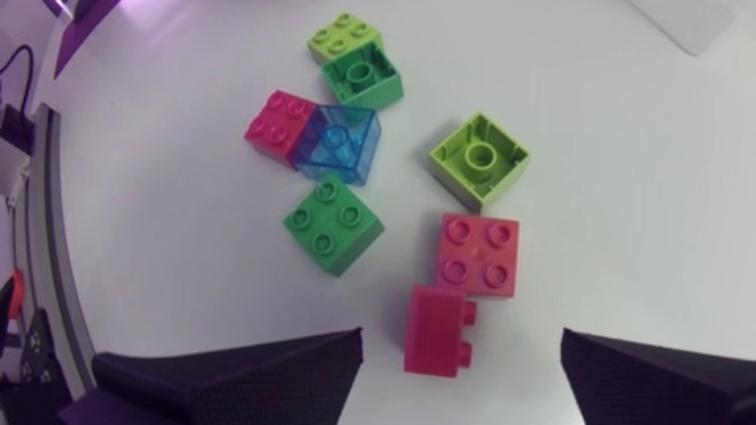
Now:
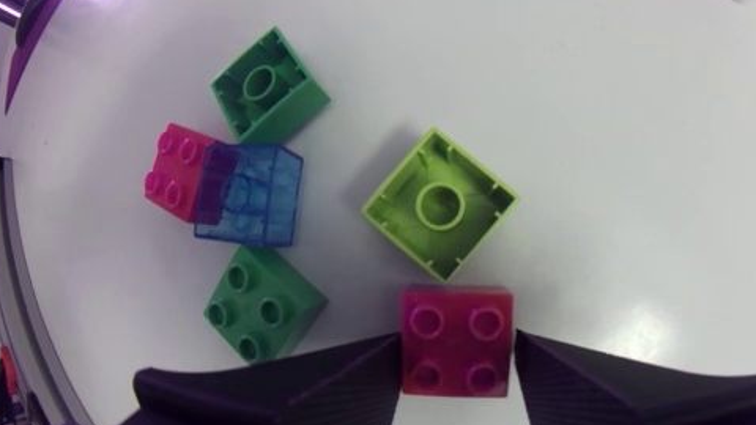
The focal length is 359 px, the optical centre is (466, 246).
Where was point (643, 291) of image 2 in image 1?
[614, 240]
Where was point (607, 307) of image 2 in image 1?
[588, 248]
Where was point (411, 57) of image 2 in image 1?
[459, 78]
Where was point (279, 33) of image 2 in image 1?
[376, 44]
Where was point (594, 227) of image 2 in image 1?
[577, 193]
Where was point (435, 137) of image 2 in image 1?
[480, 117]
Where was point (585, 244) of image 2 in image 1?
[571, 203]
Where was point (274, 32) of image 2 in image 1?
[372, 43]
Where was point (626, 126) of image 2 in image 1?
[599, 133]
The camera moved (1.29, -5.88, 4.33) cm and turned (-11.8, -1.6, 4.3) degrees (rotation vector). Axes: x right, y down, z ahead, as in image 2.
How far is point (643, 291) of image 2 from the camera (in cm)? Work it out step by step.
In image 1: (614, 240)
Lens distortion: too large to triangulate
Depth ≈ 11.7 cm
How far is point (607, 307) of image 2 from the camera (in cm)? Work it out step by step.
In image 1: (588, 248)
Lens distortion: too large to triangulate
Depth ≈ 11.7 cm
